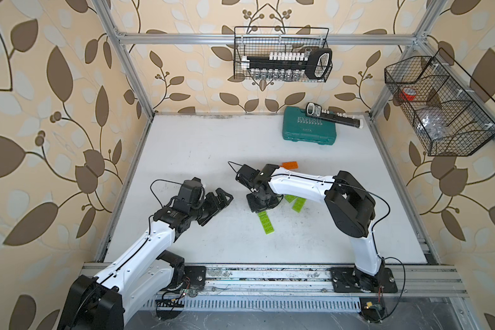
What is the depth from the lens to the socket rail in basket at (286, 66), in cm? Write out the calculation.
True size ≈ 10.4 cm
Edge pixels: (286, 52), (286, 80)
Size in the image = 80 - 52 = 28 px
Focal length ≈ 230 px
Depth = focal length · true size / size in the image = 230 · 10.4 / 28 = 85.4 cm
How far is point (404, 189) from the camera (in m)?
1.01
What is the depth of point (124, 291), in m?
0.43
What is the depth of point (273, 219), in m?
0.88
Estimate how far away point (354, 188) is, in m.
0.53
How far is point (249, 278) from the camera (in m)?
0.77
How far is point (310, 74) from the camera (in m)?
0.89
